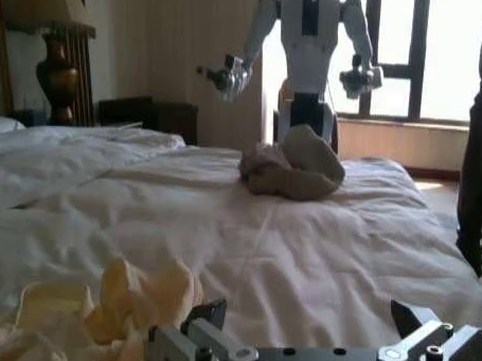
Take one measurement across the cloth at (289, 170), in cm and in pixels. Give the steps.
Physical size ≈ 28.3 cm
Opposite edges: (249, 189), (332, 151)
Size in the image = √((332 - 249)² + (189 - 151)²) = 91 px
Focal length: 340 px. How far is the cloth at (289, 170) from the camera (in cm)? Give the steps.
Distance = focal length · physical size / size in the image = 340 · 28.3 / 91 = 105.7 cm
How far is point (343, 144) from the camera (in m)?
4.270
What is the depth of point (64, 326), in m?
0.424
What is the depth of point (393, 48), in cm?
425.1
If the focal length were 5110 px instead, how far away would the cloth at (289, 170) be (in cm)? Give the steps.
Distance = focal length · physical size / size in the image = 5110 · 28.3 / 91 = 1589.2 cm
